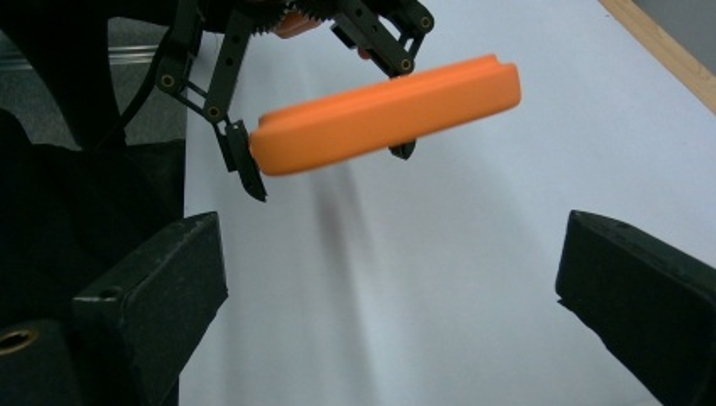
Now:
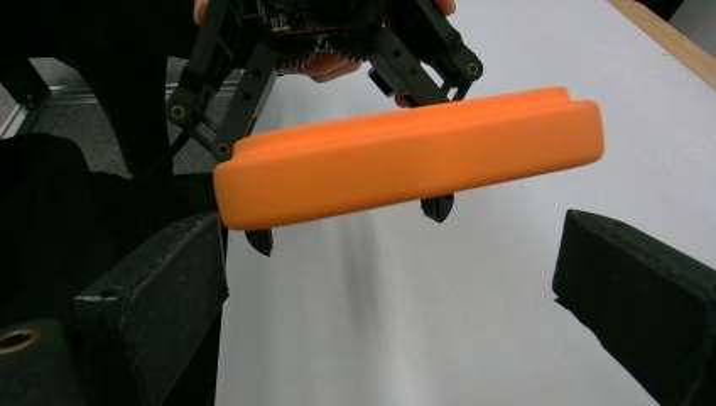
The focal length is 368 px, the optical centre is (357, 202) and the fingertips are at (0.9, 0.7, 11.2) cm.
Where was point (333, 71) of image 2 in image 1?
[297, 28]
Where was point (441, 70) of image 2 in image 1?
[398, 23]
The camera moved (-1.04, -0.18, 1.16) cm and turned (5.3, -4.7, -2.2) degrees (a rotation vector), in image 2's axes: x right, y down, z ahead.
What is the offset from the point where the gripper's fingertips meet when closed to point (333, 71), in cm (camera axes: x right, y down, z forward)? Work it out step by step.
In image 1: (297, 28)
Lens distortion: small
Without the rotation = (297, 28) rotated by (-5.3, 4.7, 2.2) degrees = (335, 68)
Shift in y = 68 - 71 = -3 px, too small to triangulate
Depth ≈ 21.3 cm
Right of the camera = (x - centre x) * depth / focal length = (333 - 357) * 21.3 / 368 = -1.4 cm
Down from the camera = (y - centre y) * depth / focal length = (71 - 202) * 21.3 / 368 = -7.6 cm
Offset = (right, down, depth) - fingertips = (-1.4, -7.6, 21.3) - (0.9, 0.7, 11.2) = (-2.3, -8.3, 10.1) cm
Between the fingers? no
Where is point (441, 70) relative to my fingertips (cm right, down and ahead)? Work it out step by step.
In image 1: (398, 23)
Lens distortion: small
Without the rotation = (398, 23) rotated by (-5.3, 4.7, 2.2) degrees = (433, 64)
Shift in x = 433 - 441 = -8 px, too small to triangulate
Depth ≈ 16.3 cm
Right of the camera = (x - centre x) * depth / focal length = (441 - 357) * 16.3 / 368 = 3.7 cm
Down from the camera = (y - centre y) * depth / focal length = (70 - 202) * 16.3 / 368 = -5.8 cm
Offset = (right, down, depth) - fingertips = (3.7, -5.8, 16.3) - (0.9, 0.7, 11.2) = (2.8, -6.5, 5.1) cm
Between the fingers? no
